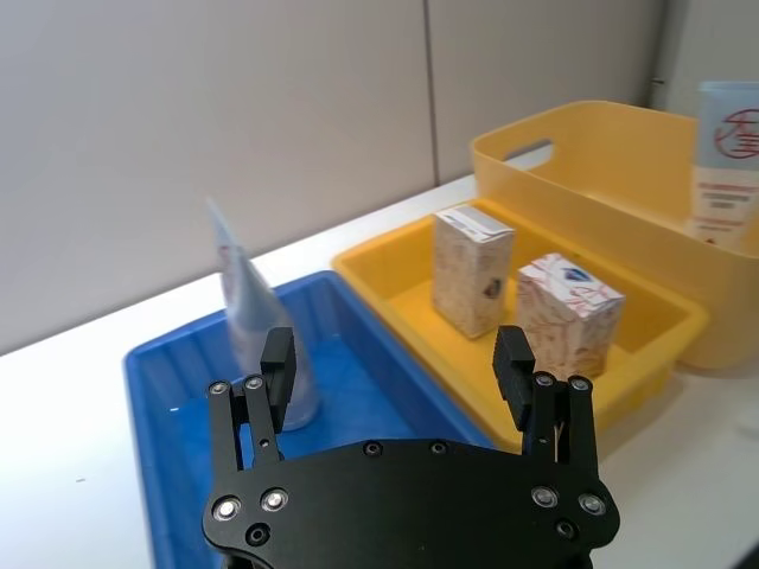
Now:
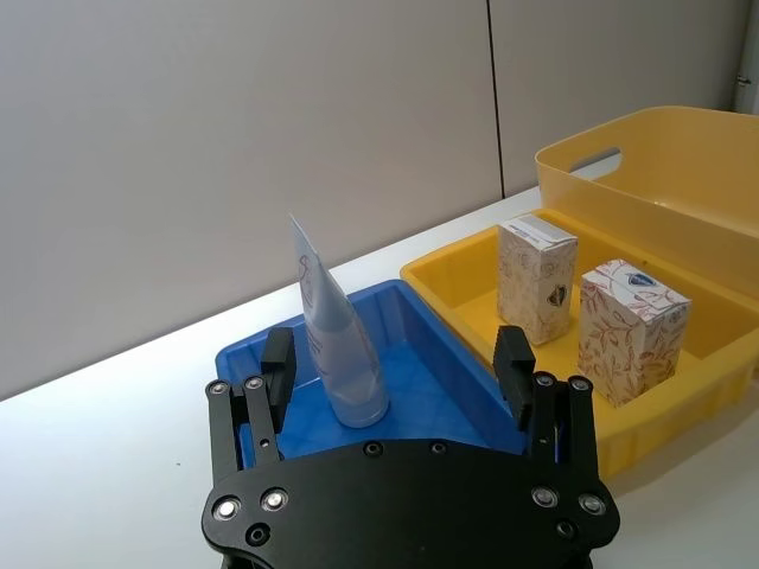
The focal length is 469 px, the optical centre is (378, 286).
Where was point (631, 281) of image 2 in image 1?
[567, 276]
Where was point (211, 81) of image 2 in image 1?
[115, 42]
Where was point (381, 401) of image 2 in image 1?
[311, 402]
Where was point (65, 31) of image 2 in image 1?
out of view
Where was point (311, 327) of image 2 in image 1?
[233, 324]
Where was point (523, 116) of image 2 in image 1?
[458, 103]
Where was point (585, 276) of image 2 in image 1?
[522, 270]
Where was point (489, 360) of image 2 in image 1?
[425, 359]
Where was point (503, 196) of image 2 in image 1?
[437, 183]
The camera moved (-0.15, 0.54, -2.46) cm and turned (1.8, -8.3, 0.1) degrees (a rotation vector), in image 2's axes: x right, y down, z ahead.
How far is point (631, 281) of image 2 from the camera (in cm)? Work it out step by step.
Match in image 1: (567, 276)
Lens distortion: small
With the camera's turn undone = (567, 276) rotated by (-1.8, 8.3, -0.1) degrees = (651, 290)
Shift in x = 651 - 631 = 20 px
Pixels from centre = 651 - 378 = 273 px
Depth = (focal length * move right - pixels from centre * move ahead) / shift = (469 * (-0.15) - 273 * (-2.46)) / 20 = (-70.35 - (-671.58)) / 20 = 601.23 / 20 = 30.1 cm
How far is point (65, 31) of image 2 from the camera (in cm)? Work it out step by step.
Match in image 1: out of view, so can't triangulate
Depth by eye ~ 37.7 cm
